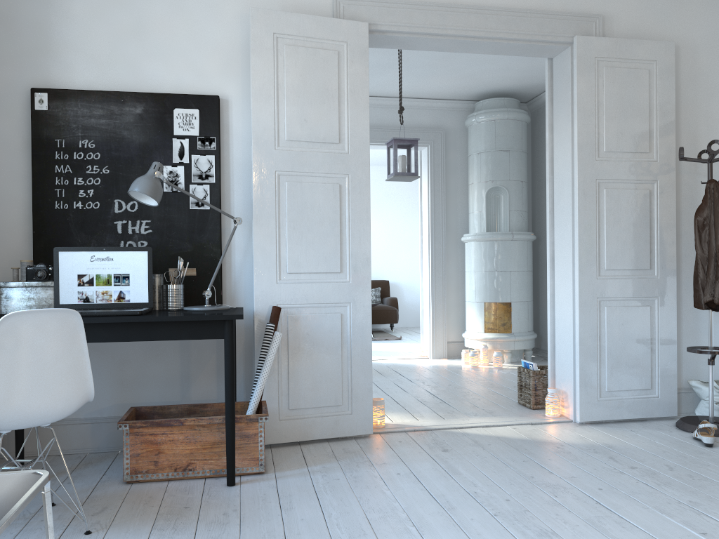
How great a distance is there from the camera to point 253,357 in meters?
3.33

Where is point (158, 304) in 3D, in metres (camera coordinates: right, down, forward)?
(-1.02, 0.12, 3.16)

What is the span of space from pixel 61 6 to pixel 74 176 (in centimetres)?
91

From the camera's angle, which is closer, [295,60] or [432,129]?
[295,60]

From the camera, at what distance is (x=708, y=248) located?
3542 mm

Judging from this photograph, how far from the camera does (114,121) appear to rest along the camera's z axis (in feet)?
10.8

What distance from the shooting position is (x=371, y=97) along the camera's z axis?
6.57 meters

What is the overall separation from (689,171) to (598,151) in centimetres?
70

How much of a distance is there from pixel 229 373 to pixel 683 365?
2927 millimetres

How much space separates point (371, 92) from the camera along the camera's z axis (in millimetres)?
6437

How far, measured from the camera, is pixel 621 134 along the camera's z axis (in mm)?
3792

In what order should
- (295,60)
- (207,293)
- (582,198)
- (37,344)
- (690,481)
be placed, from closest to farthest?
(37,344) < (690,481) < (207,293) < (295,60) < (582,198)

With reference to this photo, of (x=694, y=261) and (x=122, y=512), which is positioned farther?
(x=694, y=261)

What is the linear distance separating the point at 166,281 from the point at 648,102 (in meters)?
3.06

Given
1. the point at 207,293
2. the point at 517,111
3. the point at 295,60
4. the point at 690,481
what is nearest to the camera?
the point at 690,481

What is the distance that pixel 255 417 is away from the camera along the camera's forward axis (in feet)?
9.42

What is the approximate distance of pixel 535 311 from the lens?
6980 millimetres

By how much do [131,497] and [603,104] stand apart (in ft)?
11.0

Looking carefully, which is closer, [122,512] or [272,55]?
[122,512]

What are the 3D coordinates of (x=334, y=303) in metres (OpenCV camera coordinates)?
(-0.14, 0.13, 3.45)

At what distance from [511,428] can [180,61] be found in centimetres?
282

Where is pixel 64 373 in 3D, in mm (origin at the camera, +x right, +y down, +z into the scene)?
(-1029, 321, 2169)

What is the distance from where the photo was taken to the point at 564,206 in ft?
12.8
